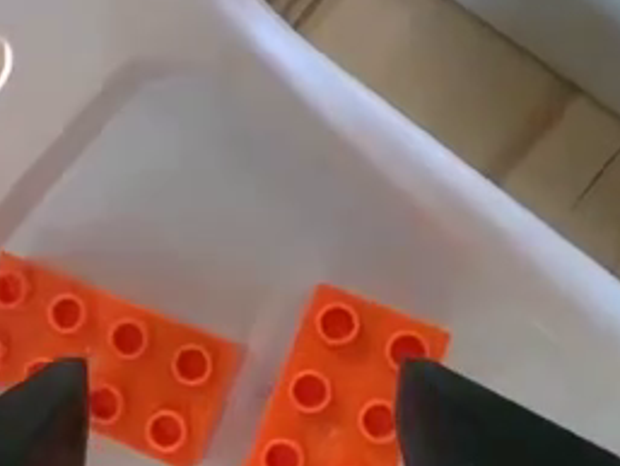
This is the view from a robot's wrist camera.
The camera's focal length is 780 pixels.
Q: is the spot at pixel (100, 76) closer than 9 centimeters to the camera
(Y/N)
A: N.
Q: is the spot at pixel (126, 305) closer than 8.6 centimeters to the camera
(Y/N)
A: N.
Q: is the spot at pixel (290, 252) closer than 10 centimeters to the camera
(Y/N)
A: N.
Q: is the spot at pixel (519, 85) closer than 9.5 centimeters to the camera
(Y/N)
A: N.
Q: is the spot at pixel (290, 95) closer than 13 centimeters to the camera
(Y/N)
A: N.
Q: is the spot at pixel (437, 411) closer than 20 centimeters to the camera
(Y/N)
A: Y.
